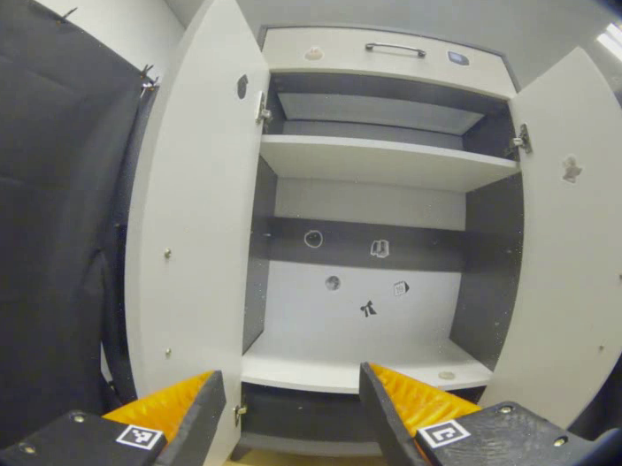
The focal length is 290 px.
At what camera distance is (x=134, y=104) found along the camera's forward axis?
3.163ft

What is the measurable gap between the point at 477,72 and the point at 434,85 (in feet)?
0.379

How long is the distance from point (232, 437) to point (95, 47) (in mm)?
1532

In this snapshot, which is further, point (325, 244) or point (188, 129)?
point (325, 244)

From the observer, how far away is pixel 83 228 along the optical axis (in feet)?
2.456

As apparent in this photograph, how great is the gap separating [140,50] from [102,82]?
2.678 feet

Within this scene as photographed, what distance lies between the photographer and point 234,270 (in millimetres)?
381

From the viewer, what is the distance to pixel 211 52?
0.230m

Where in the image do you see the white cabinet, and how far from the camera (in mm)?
[380,164], 537 mm

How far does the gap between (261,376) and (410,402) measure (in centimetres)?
42.0

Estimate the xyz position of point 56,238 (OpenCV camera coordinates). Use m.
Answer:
(-0.806, 0.022, 0.630)

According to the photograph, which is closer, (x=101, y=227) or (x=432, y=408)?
(x=432, y=408)

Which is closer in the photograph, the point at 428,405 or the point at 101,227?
the point at 428,405

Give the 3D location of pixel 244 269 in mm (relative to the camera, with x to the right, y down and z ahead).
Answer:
(-102, 64, 426)

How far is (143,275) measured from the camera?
182 mm

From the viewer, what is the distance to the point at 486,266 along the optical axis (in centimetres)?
54.2

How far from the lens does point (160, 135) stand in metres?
0.184

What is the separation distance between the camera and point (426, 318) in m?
0.670
